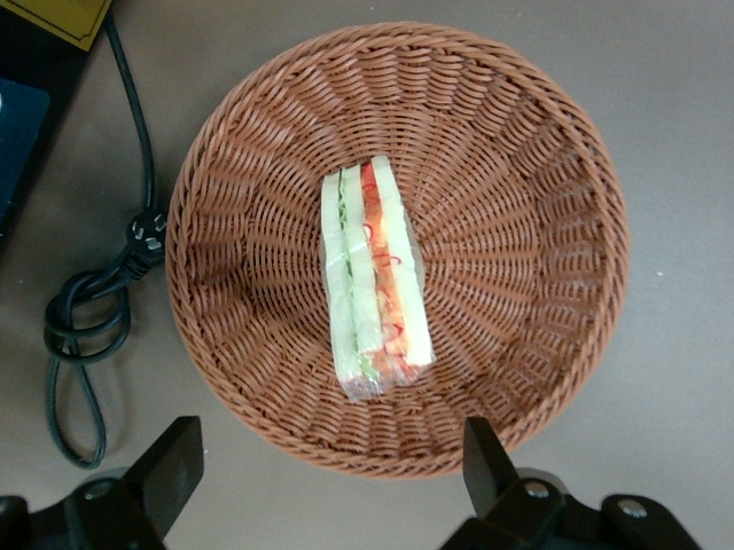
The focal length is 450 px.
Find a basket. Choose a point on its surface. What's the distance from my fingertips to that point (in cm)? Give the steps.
Where the fingertips would meet: at (337, 423), depth ≈ 16.3 cm
Basket: at (517, 229), depth ≈ 31.2 cm
Forward = object depth - fingertip depth = 31.2 - 16.3 = 14.9 cm
Right of the fingertips ≈ 11.6 cm
Down from the fingertips ≈ -8.8 cm
Total distance = √(forward² + right² + down²) = √(14.9² + 11.6² + (-8.8)²) = 20.8 cm
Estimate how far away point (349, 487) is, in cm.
36.9
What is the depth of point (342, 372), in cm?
21.6
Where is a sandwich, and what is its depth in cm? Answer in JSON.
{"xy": [374, 276], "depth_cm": 24.0}
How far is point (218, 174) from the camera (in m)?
0.29
